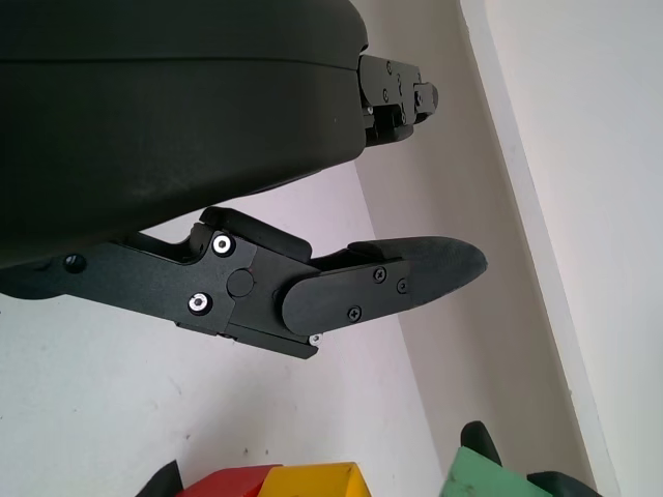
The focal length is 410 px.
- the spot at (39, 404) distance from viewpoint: 12.6 cm
